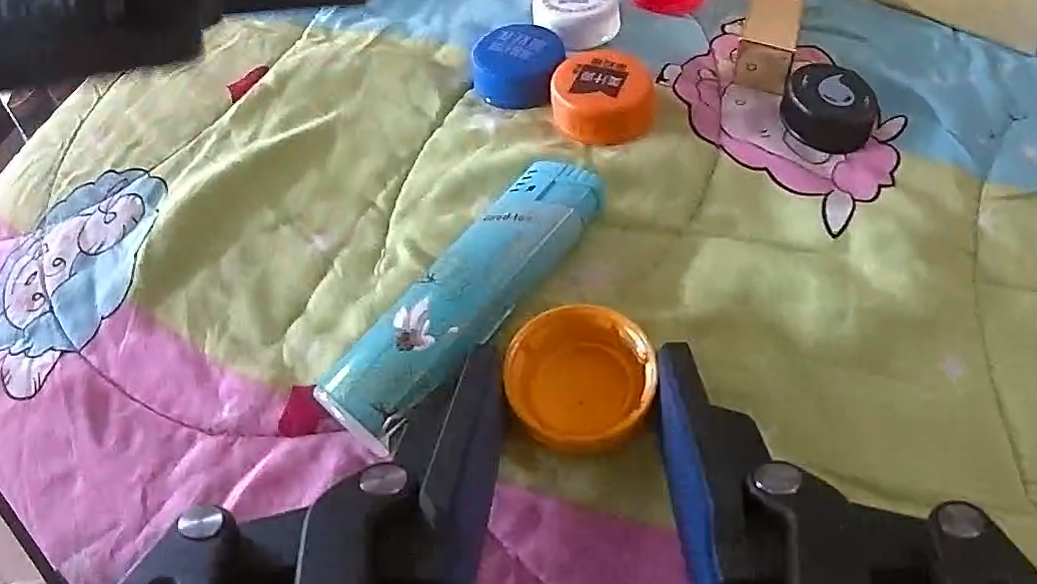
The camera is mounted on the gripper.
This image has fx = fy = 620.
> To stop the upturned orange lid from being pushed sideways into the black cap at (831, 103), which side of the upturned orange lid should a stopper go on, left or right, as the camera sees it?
right
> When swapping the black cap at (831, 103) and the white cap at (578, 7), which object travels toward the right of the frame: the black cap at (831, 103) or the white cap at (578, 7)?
the white cap
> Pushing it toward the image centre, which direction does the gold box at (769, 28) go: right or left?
left
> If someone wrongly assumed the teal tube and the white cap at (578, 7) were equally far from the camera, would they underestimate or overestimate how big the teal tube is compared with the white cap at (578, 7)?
overestimate
